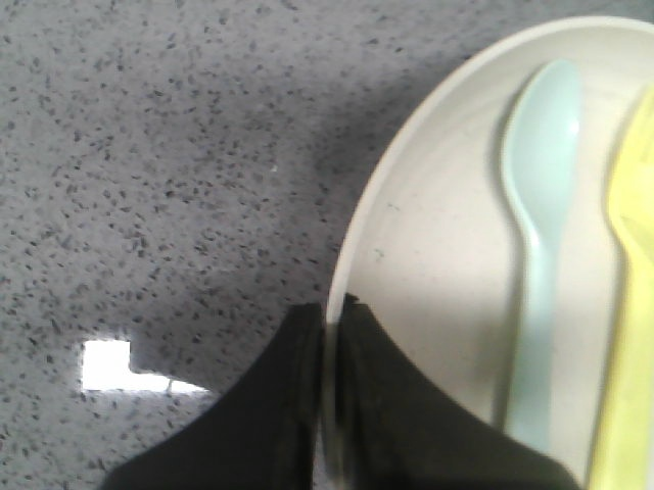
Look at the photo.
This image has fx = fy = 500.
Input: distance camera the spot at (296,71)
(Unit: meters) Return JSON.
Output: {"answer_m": 0.18}
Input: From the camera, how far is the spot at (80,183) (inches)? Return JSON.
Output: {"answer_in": 7}
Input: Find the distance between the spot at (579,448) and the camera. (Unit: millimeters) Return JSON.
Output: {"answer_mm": 177}
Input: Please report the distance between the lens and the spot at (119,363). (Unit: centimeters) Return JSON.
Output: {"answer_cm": 17}
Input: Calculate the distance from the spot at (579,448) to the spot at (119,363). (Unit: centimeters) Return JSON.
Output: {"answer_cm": 16}
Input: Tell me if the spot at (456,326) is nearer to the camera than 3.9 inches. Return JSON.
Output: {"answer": false}
